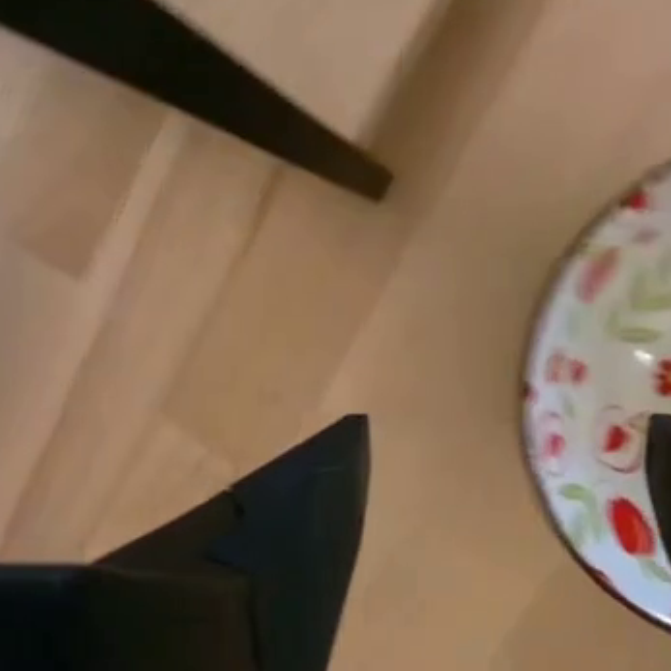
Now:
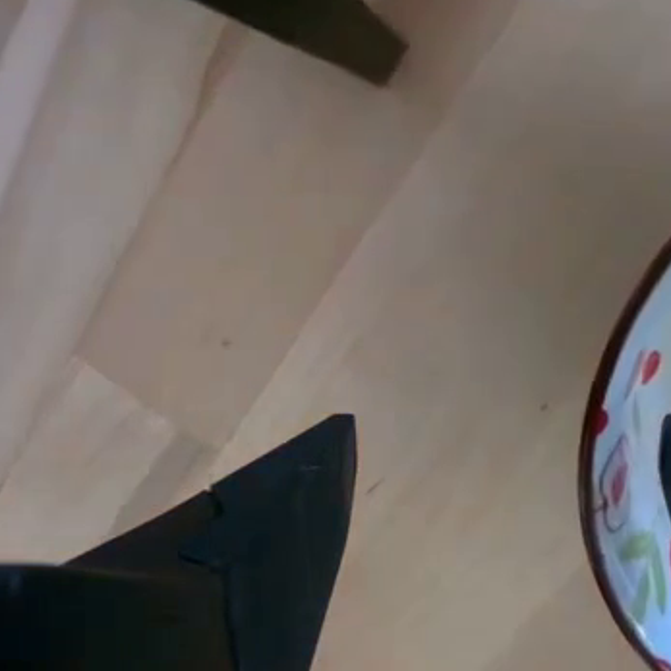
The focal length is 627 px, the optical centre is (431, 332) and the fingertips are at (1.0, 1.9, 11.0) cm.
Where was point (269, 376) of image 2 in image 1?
[305, 421]
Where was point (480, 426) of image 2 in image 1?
[465, 443]
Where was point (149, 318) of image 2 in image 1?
[215, 382]
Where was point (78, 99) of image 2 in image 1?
[168, 232]
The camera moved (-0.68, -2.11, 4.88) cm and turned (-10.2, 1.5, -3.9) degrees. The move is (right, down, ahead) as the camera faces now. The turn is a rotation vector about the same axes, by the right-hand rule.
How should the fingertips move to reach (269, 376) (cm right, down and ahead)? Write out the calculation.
Same point in image 1: (305, 421)
Lens distortion: small
With the camera's turn undone = (305, 421) rotated by (10.2, -1.5, 3.9) degrees = (287, 300)
Parallax in y = 300 - 376 = -76 px
Pixels from centre = 300 - 332 = -32 px
Depth = (focal length · move down - pixels from centre · move ahead) / parallax = (627 · (-2.11) - (-32) · 4.88) / (-76) = (-1322.97 - (-156.16)) / (-76) = -1166.81 / (-76) = 15.4 cm
Right of the camera = (x - centre x) · depth / focal length = (269 - 431) · 15.4 / 627 = -4.0 cm
Down from the camera = (y - centre y) · depth / focal length = (376 - 332) · 15.4 / 627 = 1.1 cm
From the fingertips = (right, down, depth) - fingertips = (-4.0, 1.1, 15.4) - (1.0, 1.9, 11.0) = (-5.0, -0.8, 4.4) cm
Between the fingers? no
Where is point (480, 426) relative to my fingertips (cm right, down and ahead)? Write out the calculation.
Same point in image 1: (465, 443)
Lens distortion: small
With the camera's turn undone = (465, 443) rotated by (10.2, -1.5, 3.9) degrees = (444, 332)
Parallax in y = 332 - 426 = -94 px
Pixels from centre = 332 - 332 = 0 px
Depth = (focal length · move down - pixels from centre · move ahead) / parallax = (627 · (-2.11) - 0 · 4.88) / (-94) = (-1322.97 - 0) / (-94) = -1322.97 / (-94) = 14.1 cm
Right of the camera = (x - centre x) · depth / focal length = (480 - 431) · 14.1 / 627 = 1.1 cm
Down from the camera = (y - centre y) · depth / focal length = (426 - 332) · 14.1 / 627 = 2.1 cm
From the fingertips = (right, down, depth) - fingertips = (1.1, 2.1, 14.1) - (1.0, 1.9, 11.0) = (0.1, 0.2, 3.1) cm
Between the fingers? no
